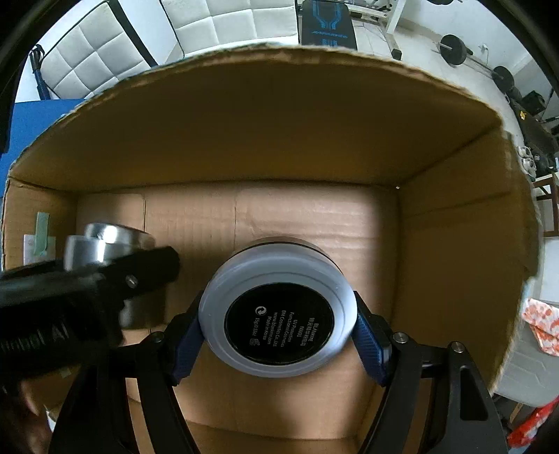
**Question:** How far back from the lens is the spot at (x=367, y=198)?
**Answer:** 134 mm.

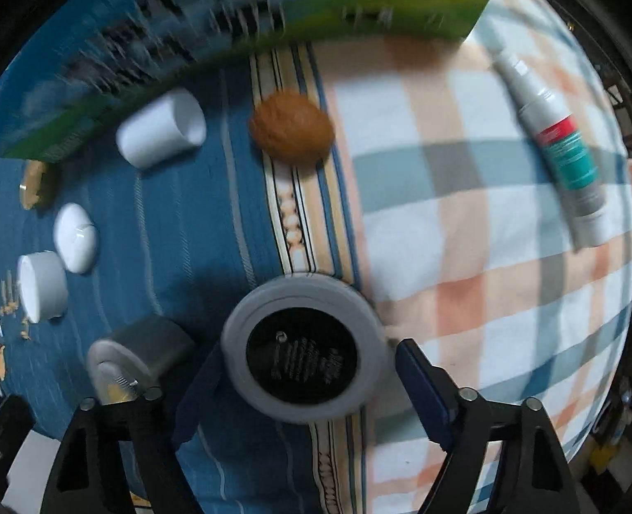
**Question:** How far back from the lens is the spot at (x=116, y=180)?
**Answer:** 140 mm.

